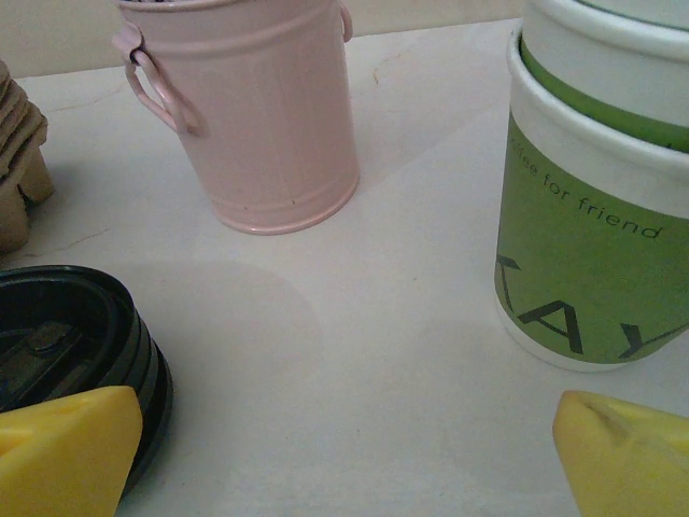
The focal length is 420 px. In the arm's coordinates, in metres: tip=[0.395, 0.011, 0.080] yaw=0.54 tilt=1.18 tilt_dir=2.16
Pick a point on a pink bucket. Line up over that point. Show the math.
Pink bucket: at (248, 74)
Spot straight below the gripper: (368, 482)
Gap right in the picture ≈ -0.036 m
Gap up in the picture ≈ 0.121 m
Picture right, in the arm's axes = (cos(yaw), sin(yaw)) = (cos(0.54), sin(0.54)) = (0.858, 0.514)
Picture up, in the arm's axes = (-sin(yaw), cos(yaw)) = (-0.514, 0.858)
Move = gap right × picture right + gap up × picture up = -0.036 × (0.858, 0.514) + 0.121 × (-0.514, 0.858) = (-0.093, 0.085) m
Goal = tip + move = (0.395, 0.011) + (-0.093, 0.085) = (0.302, 0.096) m
Length of the move = √((-0.093)² + 0.085²) = 0.126 m
Lined up already (within 0.02 m)? 0.126 ≥ 0.02, so no
